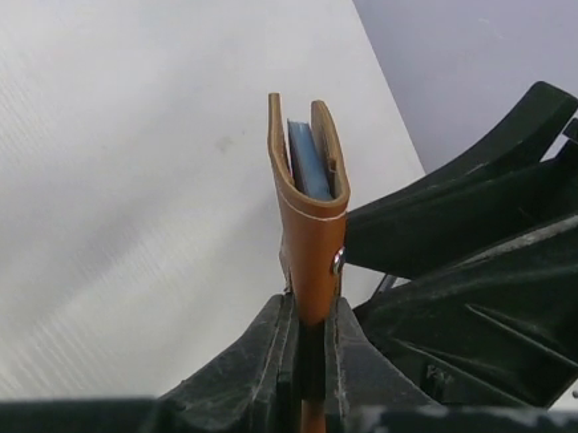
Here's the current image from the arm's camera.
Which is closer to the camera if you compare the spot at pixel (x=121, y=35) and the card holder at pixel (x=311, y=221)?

The card holder at pixel (x=311, y=221)

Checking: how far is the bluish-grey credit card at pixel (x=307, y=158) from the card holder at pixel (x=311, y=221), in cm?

Roughly 2.3 cm

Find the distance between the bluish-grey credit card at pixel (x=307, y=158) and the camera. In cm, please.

Roughly 12.5 cm

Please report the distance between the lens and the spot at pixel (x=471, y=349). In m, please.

Roughly 0.171 m

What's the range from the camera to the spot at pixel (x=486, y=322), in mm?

Roughly 165 mm

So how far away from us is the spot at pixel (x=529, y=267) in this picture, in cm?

Roughly 16.0 cm

